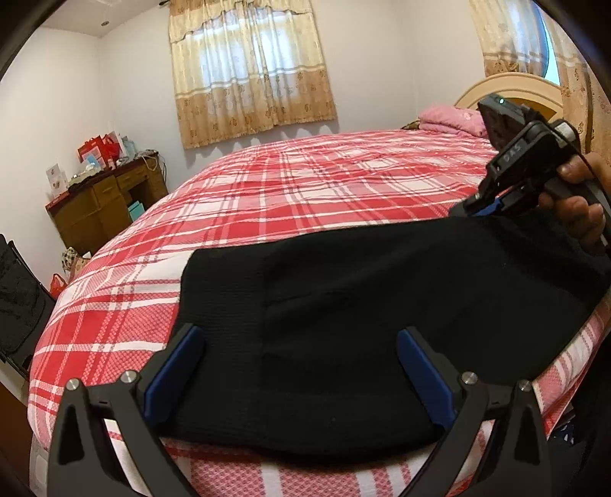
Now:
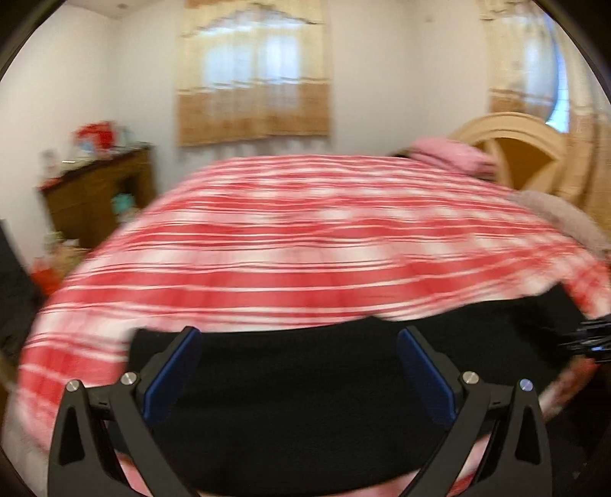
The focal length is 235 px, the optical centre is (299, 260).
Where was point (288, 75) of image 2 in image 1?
[284, 65]
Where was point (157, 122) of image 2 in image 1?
[160, 128]
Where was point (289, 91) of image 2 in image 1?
[287, 80]
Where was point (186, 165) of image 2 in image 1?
[196, 165]
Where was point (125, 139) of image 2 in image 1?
[129, 149]
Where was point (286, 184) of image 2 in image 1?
[313, 151]
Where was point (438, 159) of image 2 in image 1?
[446, 126]
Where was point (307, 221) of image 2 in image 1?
[351, 168]
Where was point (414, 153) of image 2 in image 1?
[422, 123]
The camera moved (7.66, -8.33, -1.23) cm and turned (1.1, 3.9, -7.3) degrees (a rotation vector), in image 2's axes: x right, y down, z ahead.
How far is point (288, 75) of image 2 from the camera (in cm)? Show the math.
Match in image 1: (284, 65)
Lens distortion: too large to triangulate
Depth ≈ 166.4 cm
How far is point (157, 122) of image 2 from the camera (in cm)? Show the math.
Match in image 1: (160, 128)
Lens distortion: too large to triangulate
Depth ≈ 171.9 cm
